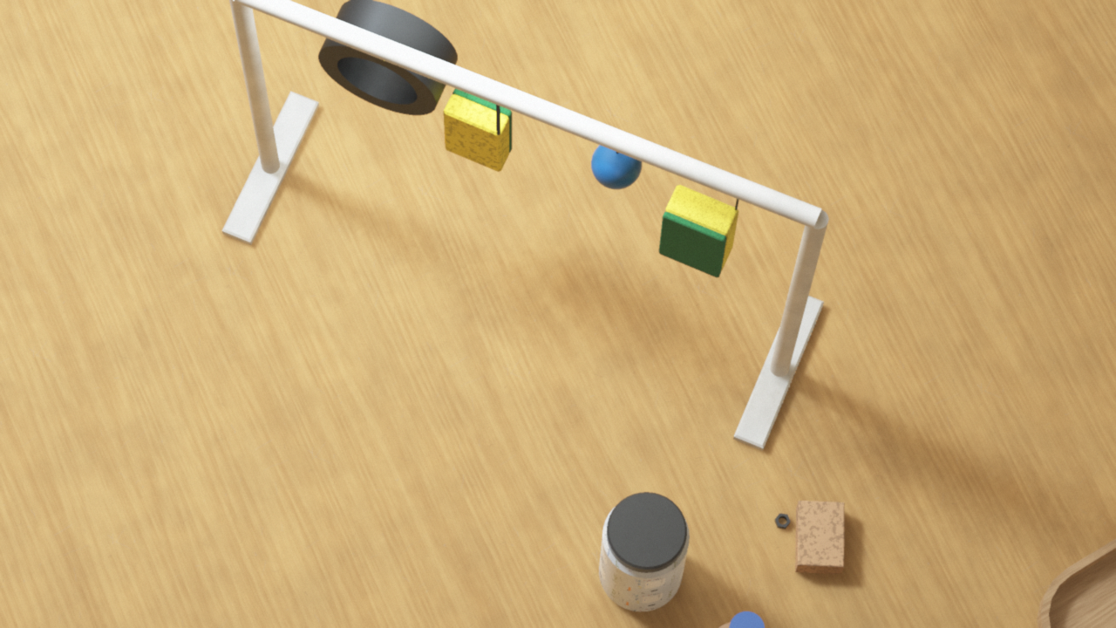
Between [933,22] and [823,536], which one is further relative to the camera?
[933,22]

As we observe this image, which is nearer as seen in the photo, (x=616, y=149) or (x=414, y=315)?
(x=616, y=149)

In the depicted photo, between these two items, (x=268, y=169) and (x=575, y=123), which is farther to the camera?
(x=268, y=169)

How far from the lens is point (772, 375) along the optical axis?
2933 mm

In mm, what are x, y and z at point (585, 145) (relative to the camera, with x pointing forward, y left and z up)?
(3024, -27, 165)

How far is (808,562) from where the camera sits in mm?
2856

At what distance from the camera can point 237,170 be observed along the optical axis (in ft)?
9.873

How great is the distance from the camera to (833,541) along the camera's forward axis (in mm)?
2863

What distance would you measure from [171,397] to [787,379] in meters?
0.585

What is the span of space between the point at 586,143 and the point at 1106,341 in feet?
1.767

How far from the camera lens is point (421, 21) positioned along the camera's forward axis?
265.8 centimetres

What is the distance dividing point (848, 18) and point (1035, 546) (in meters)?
0.566

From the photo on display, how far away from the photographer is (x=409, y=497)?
2899mm

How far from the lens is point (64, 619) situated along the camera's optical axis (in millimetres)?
2854

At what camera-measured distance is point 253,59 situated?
9.019 feet

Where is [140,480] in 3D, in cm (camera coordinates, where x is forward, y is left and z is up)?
(290.1, 39.2, -15.6)

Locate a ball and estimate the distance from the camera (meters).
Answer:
[615,168], 2.621 meters

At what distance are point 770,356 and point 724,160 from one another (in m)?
0.210
